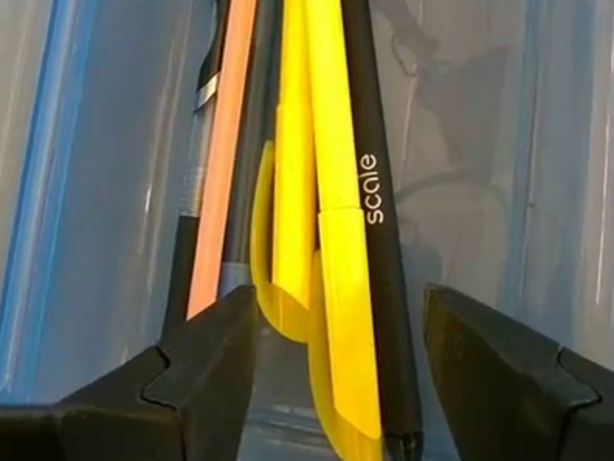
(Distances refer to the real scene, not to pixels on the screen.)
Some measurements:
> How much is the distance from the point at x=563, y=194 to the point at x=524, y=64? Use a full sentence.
The point at x=563, y=194 and the point at x=524, y=64 sit about 3.6 cm from each other.
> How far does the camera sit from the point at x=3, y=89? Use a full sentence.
From where the picture was taken, the point at x=3, y=89 is about 15.6 cm away.
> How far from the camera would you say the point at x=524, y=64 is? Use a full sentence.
From the viewpoint of this photo, the point at x=524, y=64 is 13.3 cm away.
